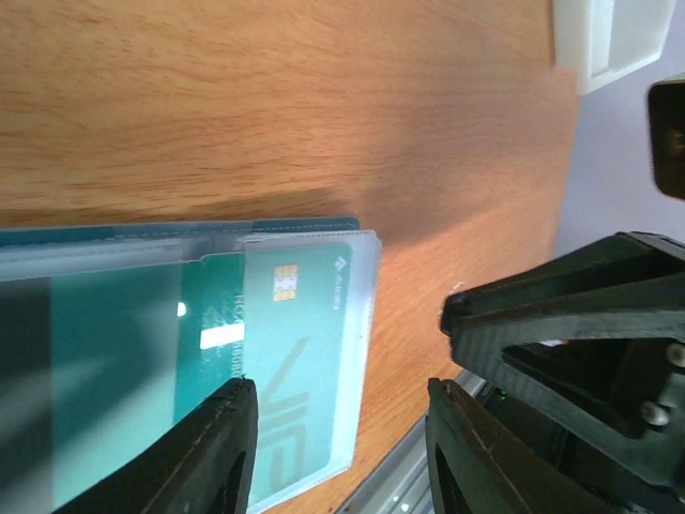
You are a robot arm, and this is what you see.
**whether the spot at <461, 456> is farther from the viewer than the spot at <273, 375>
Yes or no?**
no

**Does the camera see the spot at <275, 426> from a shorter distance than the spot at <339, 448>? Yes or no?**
yes

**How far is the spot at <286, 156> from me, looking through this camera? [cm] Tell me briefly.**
Maybe 13.7 centimetres.

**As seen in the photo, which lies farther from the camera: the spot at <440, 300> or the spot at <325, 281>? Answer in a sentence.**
I'd go with the spot at <440, 300>.

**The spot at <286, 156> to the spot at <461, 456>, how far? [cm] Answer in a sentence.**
It's about 10.0 centimetres.

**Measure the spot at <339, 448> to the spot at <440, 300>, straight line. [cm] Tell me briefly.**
Around 13.7 centimetres, point to point.

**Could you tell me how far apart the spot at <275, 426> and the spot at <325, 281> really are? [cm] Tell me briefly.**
Looks like 5.0 centimetres.

